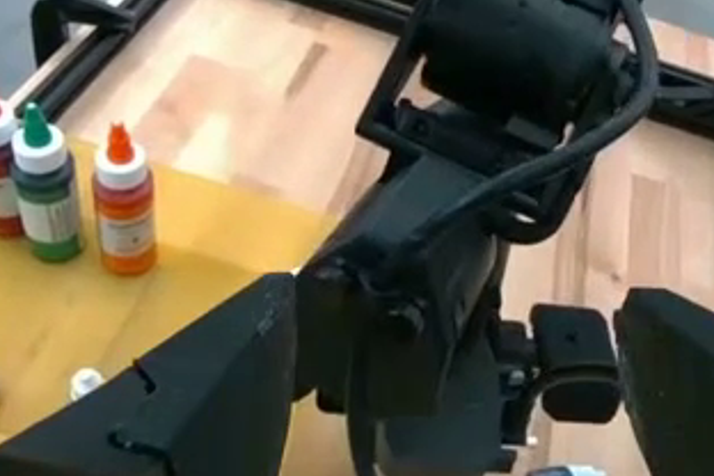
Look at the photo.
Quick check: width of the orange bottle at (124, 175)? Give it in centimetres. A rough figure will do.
3
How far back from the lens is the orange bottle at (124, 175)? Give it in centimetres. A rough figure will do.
42
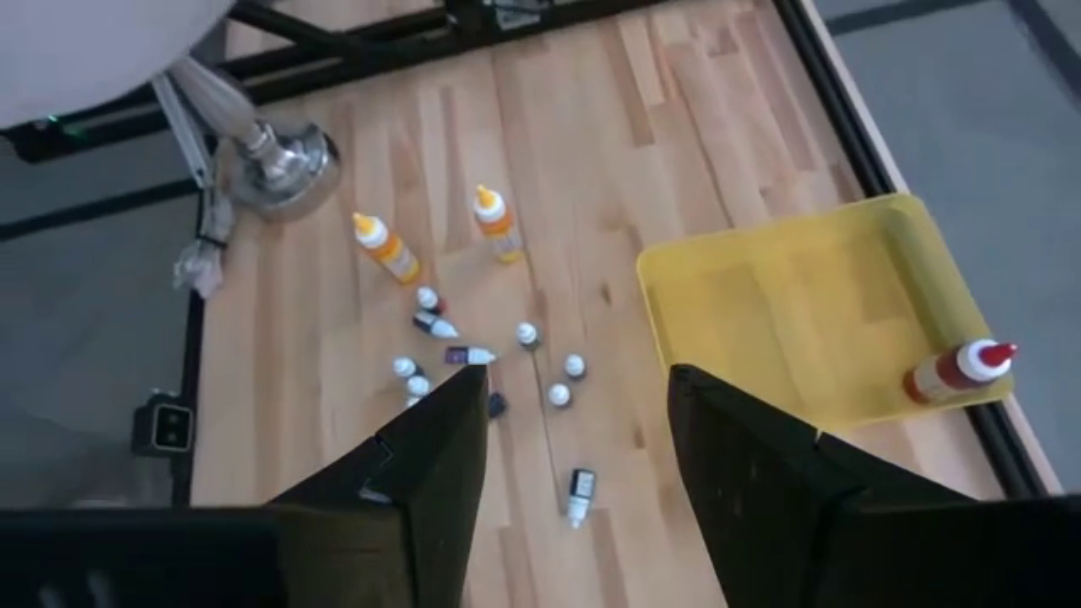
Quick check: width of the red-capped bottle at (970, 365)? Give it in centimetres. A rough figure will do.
3
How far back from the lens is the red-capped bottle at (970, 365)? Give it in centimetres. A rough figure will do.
39
